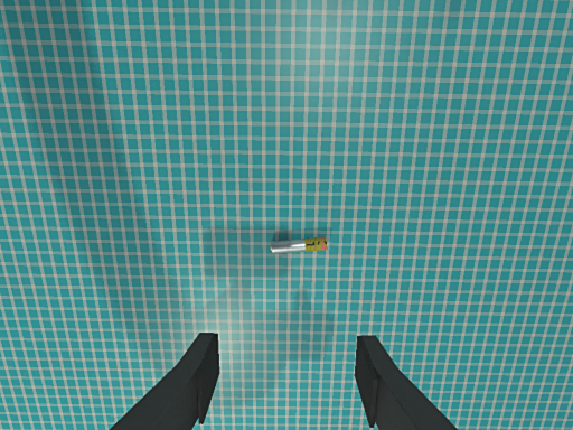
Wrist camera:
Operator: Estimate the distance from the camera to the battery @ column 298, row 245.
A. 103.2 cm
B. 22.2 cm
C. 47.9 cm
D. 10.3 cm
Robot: B
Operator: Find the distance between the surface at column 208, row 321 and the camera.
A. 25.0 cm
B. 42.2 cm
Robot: A
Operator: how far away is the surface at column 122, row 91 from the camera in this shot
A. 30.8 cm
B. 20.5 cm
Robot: B
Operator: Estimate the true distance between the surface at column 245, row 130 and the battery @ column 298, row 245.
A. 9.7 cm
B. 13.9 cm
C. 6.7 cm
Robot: A
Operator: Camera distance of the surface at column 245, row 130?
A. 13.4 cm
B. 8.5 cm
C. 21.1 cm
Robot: C
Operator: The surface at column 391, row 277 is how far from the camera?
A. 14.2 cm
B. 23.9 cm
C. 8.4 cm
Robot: B
